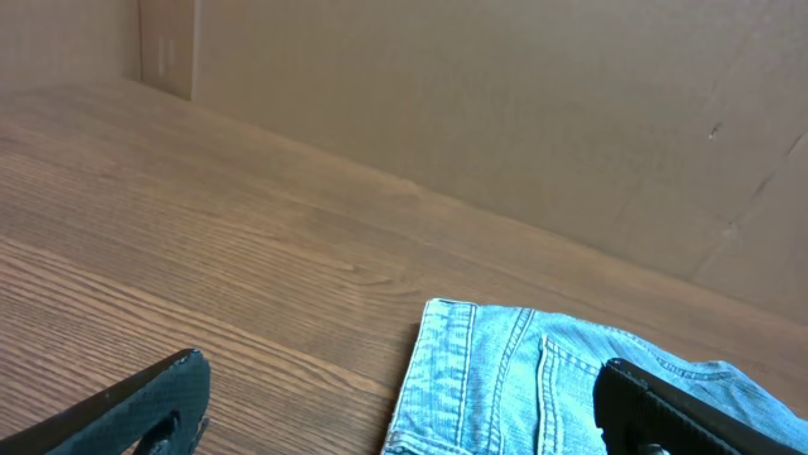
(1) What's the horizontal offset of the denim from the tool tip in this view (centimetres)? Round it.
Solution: 8 cm to the right
